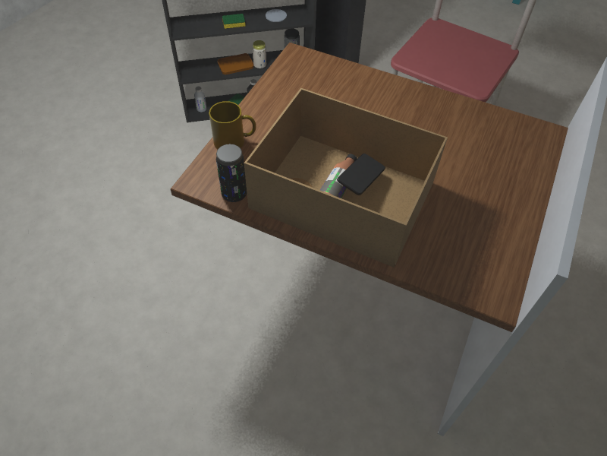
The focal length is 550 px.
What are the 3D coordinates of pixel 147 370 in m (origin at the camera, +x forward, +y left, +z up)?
(1.974, 0.562, -0.513)

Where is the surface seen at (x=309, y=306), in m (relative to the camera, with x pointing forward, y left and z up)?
(2.140, -0.025, -0.307)

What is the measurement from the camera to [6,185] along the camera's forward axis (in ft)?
8.112

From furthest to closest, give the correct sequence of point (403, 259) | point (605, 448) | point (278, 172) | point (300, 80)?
point (605, 448) > point (300, 80) > point (278, 172) > point (403, 259)

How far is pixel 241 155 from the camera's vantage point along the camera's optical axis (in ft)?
4.316

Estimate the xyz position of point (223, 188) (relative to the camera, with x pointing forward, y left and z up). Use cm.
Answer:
(138.2, 20.2, 10.0)

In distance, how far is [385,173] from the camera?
1.489 m

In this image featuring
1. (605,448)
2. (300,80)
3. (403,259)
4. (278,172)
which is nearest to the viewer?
(403,259)

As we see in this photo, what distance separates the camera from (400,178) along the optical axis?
1.480 m

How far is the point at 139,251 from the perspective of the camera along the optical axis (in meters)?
2.274

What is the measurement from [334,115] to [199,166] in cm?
39.0

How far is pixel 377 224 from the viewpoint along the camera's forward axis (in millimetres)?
1220

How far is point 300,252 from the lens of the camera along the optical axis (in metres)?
2.288

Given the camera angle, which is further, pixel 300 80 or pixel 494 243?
pixel 300 80

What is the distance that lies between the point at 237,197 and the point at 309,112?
0.309 m

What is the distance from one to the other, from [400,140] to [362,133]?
10.7 centimetres

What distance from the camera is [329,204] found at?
124.4 centimetres

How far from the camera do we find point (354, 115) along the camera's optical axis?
1416 mm

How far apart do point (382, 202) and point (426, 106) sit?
0.415 meters

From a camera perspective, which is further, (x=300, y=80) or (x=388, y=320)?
(x=388, y=320)

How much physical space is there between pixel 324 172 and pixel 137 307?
1.050 metres

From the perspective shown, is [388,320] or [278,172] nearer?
[278,172]

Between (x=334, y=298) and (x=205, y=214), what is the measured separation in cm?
68.8
